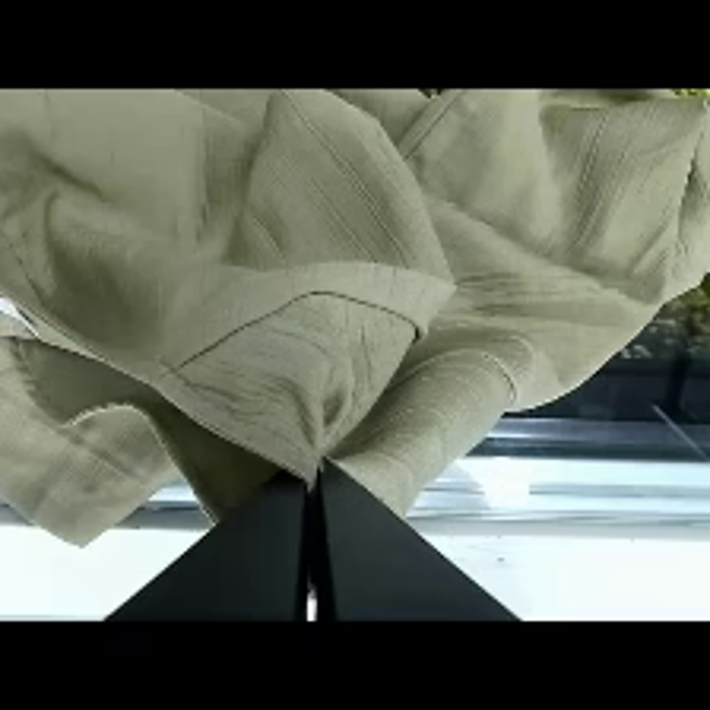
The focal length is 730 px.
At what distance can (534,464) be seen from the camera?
395 millimetres

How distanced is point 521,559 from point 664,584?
0.09m

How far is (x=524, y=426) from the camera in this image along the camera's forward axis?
386mm

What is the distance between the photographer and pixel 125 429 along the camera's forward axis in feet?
1.22

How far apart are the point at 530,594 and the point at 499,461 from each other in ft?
0.29

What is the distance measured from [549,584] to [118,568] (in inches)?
9.80

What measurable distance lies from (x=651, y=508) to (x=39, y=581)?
0.35 metres

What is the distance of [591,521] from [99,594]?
283mm

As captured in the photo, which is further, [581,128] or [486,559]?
[486,559]

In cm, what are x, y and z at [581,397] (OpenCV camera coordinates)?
(14.3, 0.2, 38.1)

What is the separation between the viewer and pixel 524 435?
38.9cm

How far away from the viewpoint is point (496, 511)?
0.41 m

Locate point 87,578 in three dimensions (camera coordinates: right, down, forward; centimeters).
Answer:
(-12.7, 10.6, 41.8)

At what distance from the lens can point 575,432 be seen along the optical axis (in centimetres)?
38.8

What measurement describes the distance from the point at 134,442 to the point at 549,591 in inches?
9.93

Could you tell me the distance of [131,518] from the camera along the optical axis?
1.322 ft

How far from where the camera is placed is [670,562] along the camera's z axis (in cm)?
41.8

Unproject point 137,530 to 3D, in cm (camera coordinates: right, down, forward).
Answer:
(-9.5, 7.7, 40.6)

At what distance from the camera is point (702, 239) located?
0.32 meters

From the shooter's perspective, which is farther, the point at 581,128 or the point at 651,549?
the point at 651,549
